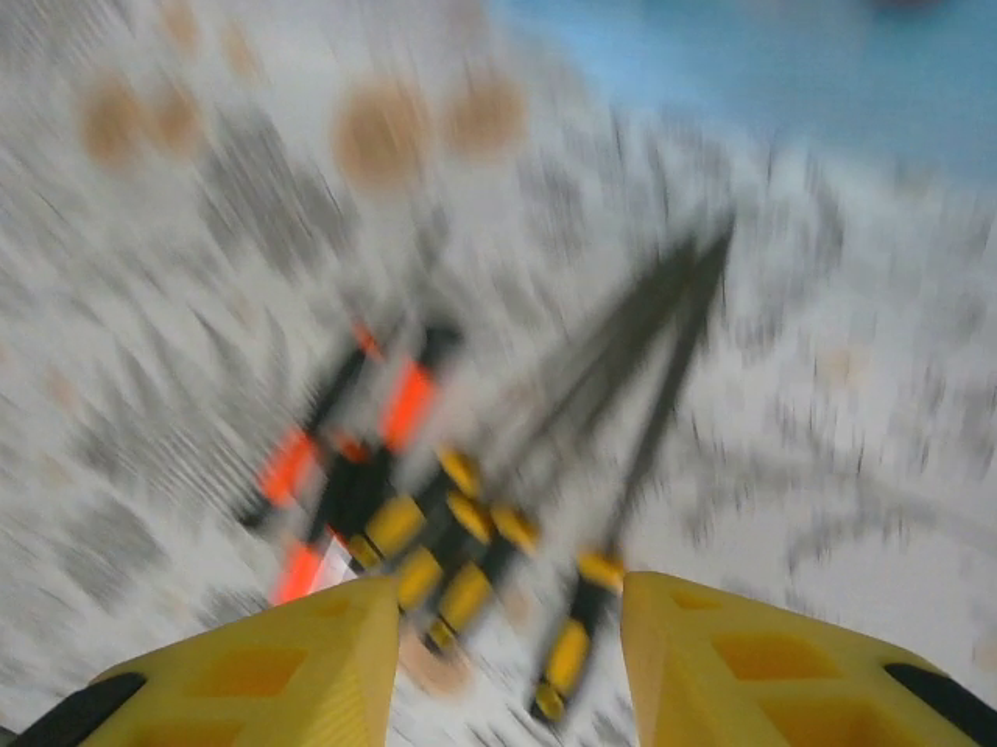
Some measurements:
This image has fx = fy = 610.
Do I correct left or right to get aligned with the yellow-and-dark file handle at (465, 598)? Format: JSON

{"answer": "left"}

Should you shift left or right to be lined up with the screwdriver at (600, 568)? Format: JSON

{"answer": "right"}

By how much should the gripper move forward to bring its tips level with the screwdriver at (600, 568) (inches)? Format: JSON

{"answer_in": 3.3}

Along the gripper's axis, how far is the yellow-and-dark file handle at (465, 598) ahead of the jaws (inches)? Format: JSON

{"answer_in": 3.4}

